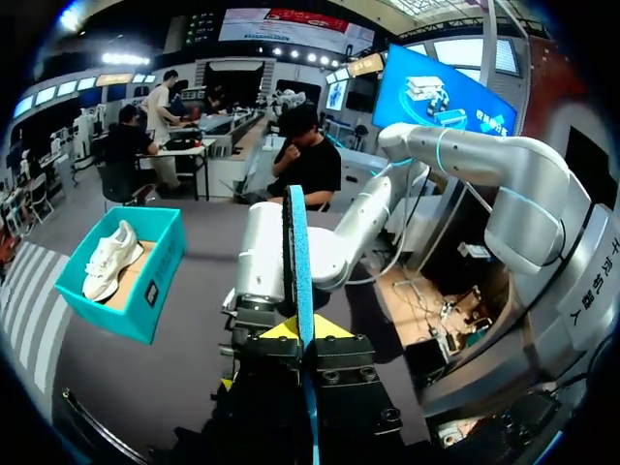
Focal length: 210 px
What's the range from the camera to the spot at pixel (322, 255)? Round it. About 36 centimeters
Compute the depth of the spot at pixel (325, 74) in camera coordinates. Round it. About 463 centimeters
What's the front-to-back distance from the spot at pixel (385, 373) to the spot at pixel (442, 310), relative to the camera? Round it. About 117 centimeters
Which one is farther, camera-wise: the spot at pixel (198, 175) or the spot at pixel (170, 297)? The spot at pixel (198, 175)
